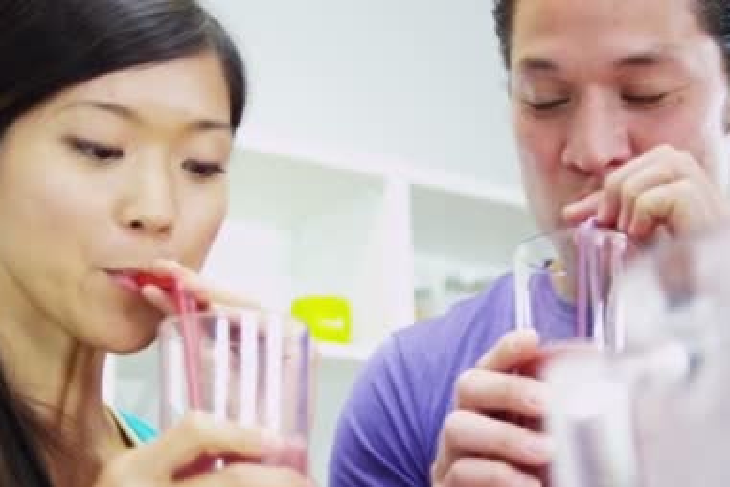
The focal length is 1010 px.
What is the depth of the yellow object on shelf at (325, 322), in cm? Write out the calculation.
Endpoints: (291, 312), (351, 312)
True span ~ 12.3 cm
Apparent span = 351 - 291 = 60 px
Depth = focal length * true span / apparent span = 1010 * 12.3 / 60 = 207.1 cm
